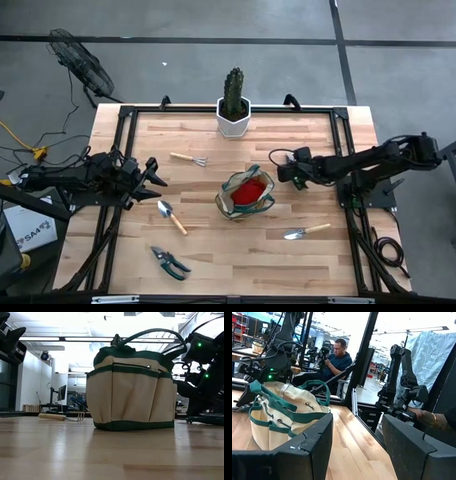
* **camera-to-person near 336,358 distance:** 7.0 feet
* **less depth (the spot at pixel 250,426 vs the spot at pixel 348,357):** the spot at pixel 250,426
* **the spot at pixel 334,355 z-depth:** 7.1 feet
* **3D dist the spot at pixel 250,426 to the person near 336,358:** 6.0 feet
